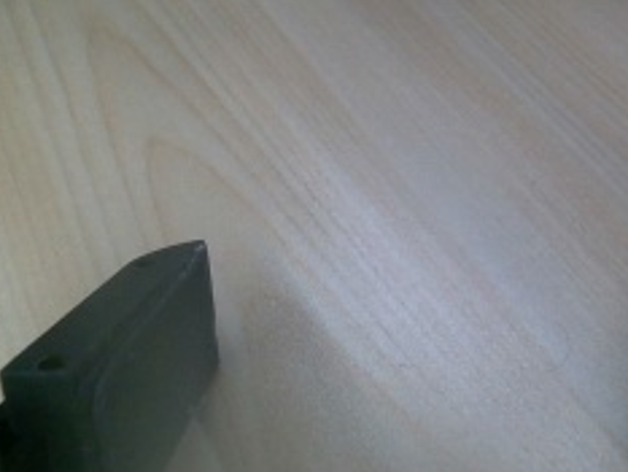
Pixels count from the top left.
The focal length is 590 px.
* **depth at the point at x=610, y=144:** 11.5 centimetres
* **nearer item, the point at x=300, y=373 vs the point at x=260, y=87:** the point at x=300, y=373
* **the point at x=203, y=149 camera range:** 12.9 centimetres
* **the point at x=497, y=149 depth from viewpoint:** 11.8 centimetres
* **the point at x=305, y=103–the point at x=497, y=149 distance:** 4.3 centimetres
